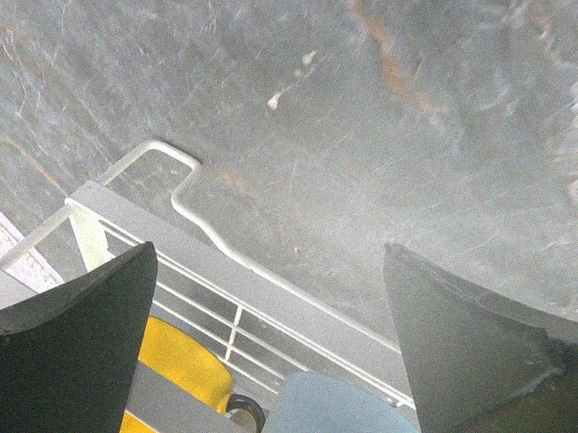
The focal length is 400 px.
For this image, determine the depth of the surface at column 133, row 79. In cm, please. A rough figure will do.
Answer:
18
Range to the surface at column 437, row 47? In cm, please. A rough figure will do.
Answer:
12
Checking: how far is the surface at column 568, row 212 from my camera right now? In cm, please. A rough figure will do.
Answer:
13
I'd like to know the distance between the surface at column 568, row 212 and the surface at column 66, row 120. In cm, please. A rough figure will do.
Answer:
25
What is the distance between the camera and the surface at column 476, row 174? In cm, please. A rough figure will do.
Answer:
14
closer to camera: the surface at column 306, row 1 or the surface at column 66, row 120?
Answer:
surface at column 306, row 1
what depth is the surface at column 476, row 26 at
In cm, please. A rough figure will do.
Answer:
11
